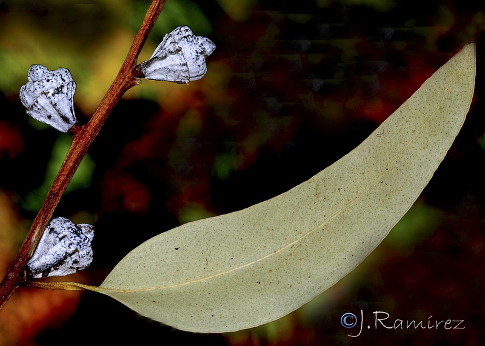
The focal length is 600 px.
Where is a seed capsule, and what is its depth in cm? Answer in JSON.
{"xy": [179, 57], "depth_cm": 15.7}
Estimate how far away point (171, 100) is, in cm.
21.7
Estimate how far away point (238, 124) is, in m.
0.22
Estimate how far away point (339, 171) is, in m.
0.17
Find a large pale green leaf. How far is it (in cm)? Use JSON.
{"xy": [297, 225], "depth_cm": 16.8}
